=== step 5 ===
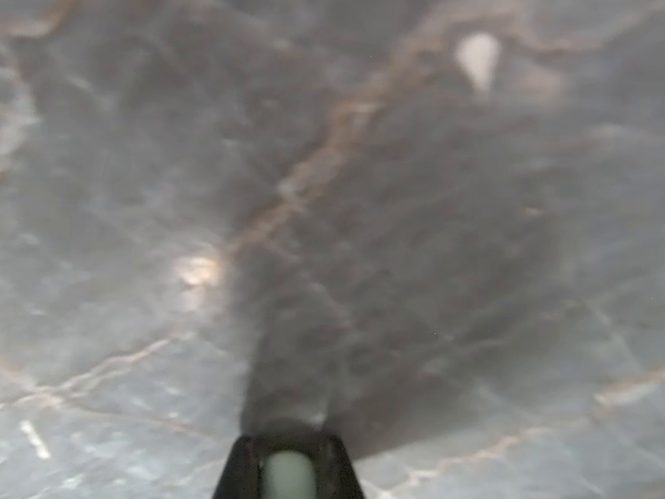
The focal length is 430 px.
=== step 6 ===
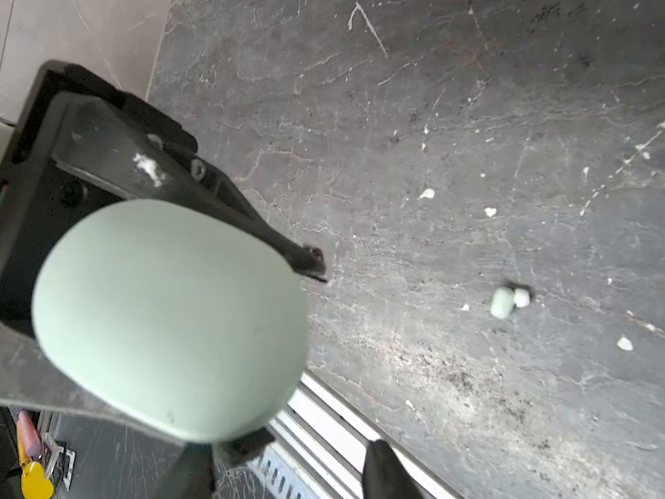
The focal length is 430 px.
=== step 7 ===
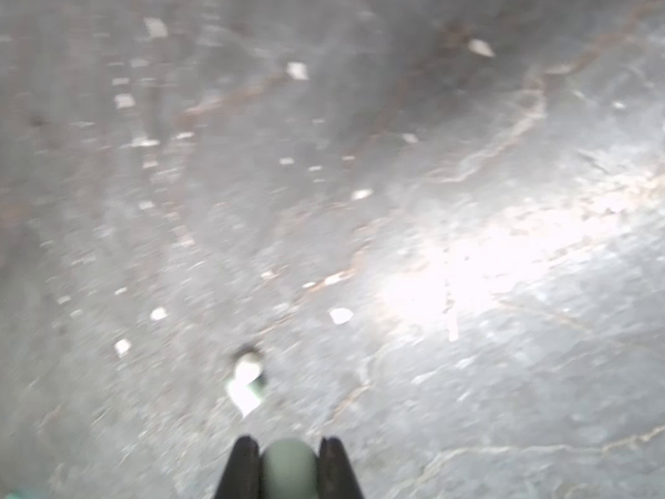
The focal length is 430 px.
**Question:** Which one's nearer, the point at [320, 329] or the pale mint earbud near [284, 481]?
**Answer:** pale mint earbud near [284, 481]

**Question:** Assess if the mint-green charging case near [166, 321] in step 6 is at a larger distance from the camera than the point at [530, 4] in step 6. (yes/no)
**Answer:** No

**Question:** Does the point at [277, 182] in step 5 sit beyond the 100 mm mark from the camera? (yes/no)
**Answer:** No

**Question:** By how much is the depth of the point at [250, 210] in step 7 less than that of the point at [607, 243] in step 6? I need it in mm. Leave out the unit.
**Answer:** 119

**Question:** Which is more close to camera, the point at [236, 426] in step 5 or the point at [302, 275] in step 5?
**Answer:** point at [302, 275] in step 5

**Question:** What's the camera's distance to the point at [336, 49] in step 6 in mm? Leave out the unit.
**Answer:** 424

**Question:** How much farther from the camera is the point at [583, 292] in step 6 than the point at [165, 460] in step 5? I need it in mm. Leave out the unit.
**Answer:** 204

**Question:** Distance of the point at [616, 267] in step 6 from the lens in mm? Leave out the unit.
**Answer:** 298

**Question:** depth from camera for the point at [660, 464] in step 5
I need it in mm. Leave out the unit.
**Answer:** 100

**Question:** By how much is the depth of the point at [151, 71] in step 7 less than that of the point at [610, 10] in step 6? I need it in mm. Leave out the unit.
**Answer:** 132

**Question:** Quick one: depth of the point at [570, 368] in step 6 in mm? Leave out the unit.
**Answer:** 313

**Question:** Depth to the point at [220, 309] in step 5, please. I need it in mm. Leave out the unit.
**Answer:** 78

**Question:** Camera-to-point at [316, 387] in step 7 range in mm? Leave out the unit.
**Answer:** 218

